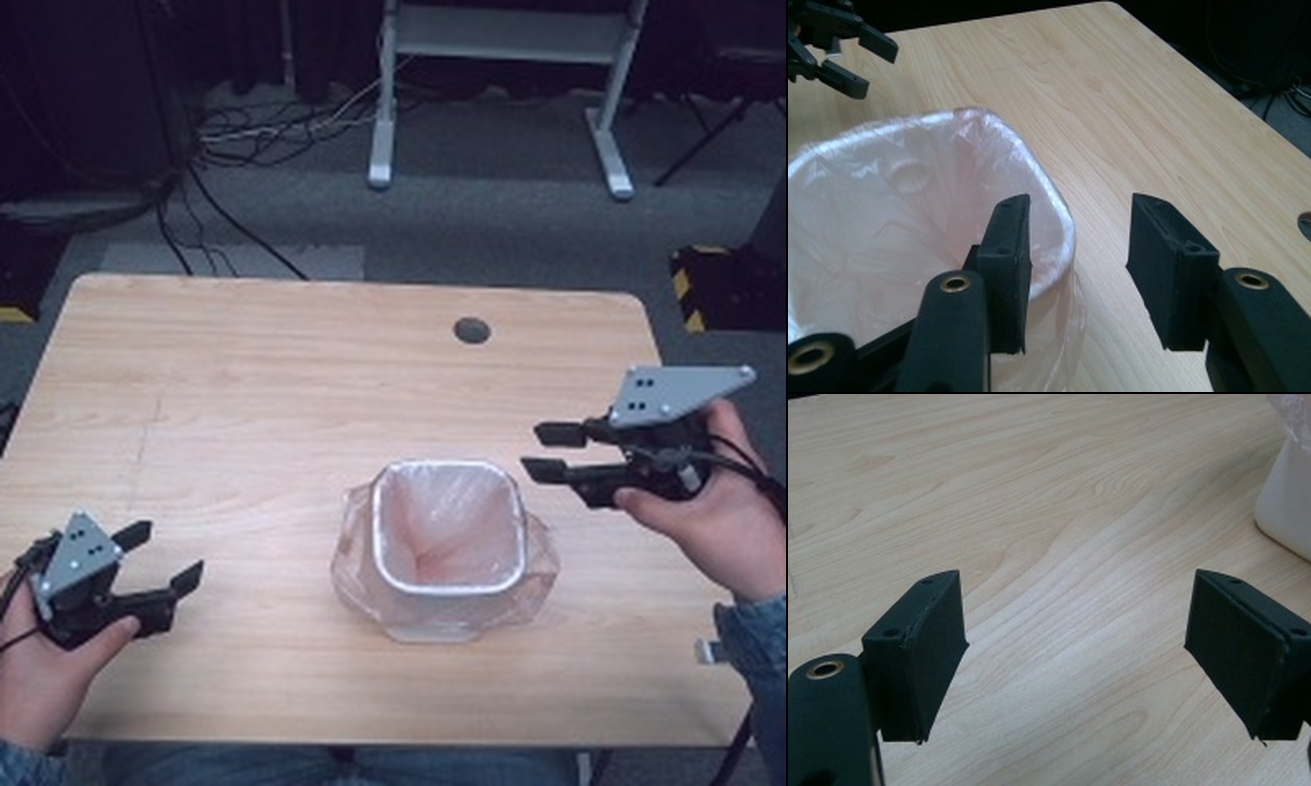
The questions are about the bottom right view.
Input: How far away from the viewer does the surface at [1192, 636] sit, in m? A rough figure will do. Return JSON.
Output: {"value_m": 0.11}
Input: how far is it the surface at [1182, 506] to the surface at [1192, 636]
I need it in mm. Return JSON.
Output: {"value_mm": 197}
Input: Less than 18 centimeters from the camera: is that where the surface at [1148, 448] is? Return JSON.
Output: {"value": false}
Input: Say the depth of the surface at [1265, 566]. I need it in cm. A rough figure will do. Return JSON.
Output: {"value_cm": 23}
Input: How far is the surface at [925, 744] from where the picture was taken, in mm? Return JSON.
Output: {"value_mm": 153}
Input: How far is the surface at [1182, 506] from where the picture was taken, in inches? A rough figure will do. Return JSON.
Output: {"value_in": 11}
